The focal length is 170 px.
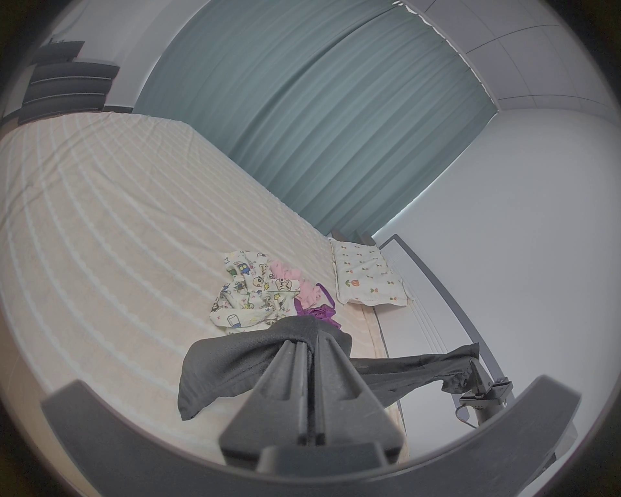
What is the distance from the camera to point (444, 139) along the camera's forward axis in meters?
1.196

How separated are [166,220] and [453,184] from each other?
187.1cm

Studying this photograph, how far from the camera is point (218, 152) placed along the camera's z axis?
107.3 cm

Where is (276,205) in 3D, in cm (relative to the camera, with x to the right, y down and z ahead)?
(-23.7, -29.9, 114.5)

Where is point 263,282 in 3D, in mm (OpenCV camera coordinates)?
(-136, 101, 475)

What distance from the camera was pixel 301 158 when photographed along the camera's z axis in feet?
4.674

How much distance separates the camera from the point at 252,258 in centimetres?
55.5

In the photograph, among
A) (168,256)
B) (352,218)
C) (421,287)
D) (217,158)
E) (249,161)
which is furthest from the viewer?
(352,218)

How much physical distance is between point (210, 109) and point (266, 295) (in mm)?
1898

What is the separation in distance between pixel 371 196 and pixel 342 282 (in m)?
1.037

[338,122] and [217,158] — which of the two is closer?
[217,158]

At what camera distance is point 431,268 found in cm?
87.9

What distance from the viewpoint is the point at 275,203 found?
1165 millimetres

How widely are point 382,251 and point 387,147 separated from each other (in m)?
0.954

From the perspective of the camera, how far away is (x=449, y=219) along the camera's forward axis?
0.978 meters

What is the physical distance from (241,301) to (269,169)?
1421 mm

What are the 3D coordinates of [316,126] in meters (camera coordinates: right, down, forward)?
(0.058, -1.077, 1.279)

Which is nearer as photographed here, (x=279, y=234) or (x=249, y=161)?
(x=279, y=234)

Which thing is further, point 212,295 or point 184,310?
point 212,295

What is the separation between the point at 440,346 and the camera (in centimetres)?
55.4

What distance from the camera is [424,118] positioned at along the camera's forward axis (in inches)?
44.57

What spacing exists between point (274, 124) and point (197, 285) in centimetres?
151.6

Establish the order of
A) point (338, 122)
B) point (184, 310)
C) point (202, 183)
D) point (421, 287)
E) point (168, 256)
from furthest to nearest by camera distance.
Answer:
point (338, 122)
point (421, 287)
point (202, 183)
point (168, 256)
point (184, 310)
